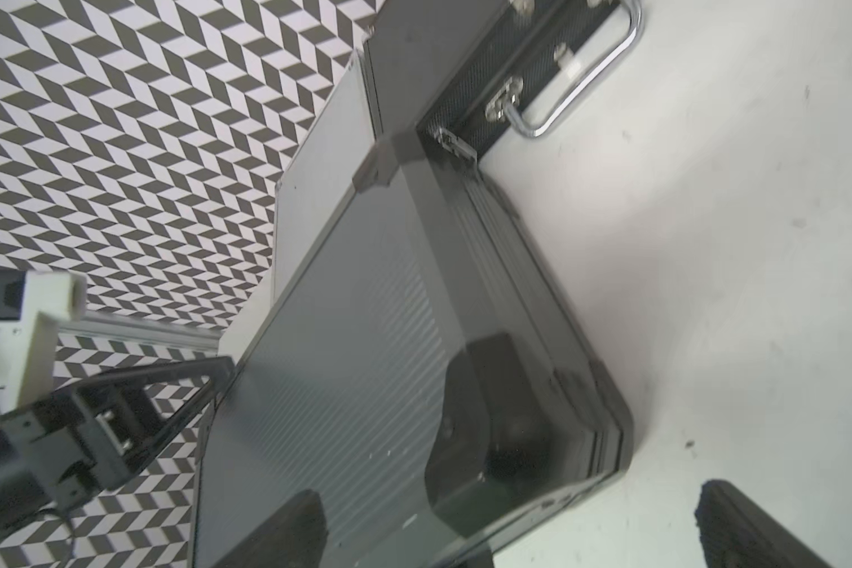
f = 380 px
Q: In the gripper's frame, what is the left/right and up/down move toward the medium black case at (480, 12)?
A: 7 mm right and 127 mm up
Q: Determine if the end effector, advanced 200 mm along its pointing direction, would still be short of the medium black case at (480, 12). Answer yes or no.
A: yes
